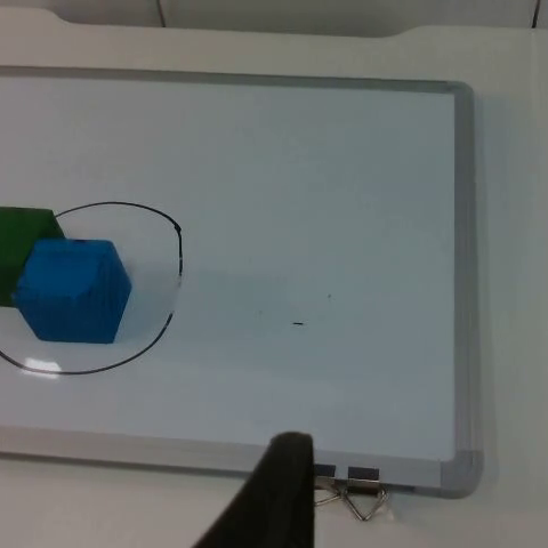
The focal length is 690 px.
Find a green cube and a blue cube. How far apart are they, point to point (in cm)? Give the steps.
Green cube: at (10, 231), depth ≈ 46.1 cm
Blue cube: at (74, 285), depth ≈ 42.7 cm
Offset across the image ≈ 6.6 cm
Depth offset = 46.1 - 42.7 = 3.4 cm
Total distance = sqrt(offset across the image^2 + depth offset^2) = sqrt(6.6^2 + 3.4^2) = 7.4 cm
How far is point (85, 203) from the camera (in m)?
0.551
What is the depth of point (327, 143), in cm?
58.8
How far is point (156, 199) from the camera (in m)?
0.551
